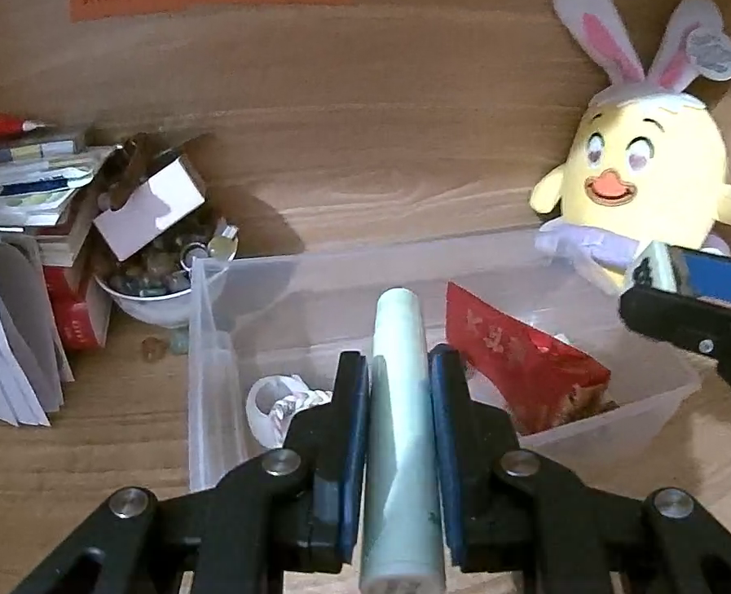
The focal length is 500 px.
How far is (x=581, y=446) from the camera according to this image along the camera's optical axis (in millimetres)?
228

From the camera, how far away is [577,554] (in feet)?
0.195

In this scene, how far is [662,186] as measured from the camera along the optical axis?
0.320 m

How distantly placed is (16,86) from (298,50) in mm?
220

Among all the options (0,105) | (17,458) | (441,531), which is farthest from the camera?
(0,105)

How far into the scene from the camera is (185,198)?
11.94 inches

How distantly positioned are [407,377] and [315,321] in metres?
0.224

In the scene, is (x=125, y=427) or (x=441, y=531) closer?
(x=441, y=531)

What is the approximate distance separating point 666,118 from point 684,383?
210 mm

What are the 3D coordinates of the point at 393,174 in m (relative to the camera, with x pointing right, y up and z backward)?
(0.023, 0.103, -0.415)

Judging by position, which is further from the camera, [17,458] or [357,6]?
[357,6]

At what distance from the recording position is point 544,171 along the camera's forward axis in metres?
0.454

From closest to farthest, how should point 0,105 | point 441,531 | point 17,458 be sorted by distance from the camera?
point 441,531, point 17,458, point 0,105

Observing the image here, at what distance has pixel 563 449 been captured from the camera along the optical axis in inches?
8.67

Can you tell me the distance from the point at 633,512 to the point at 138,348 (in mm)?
340

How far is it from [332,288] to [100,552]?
26.6 cm

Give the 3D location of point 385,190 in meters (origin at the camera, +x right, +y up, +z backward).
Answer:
(0.016, 0.091, -0.423)

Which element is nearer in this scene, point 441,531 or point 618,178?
point 441,531

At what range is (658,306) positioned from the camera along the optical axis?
0.157 metres

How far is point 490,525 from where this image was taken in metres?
0.072

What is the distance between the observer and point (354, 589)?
0.718 feet

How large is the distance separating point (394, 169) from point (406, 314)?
11.56 inches

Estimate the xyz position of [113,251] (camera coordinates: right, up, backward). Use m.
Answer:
(-0.169, 0.027, -0.305)
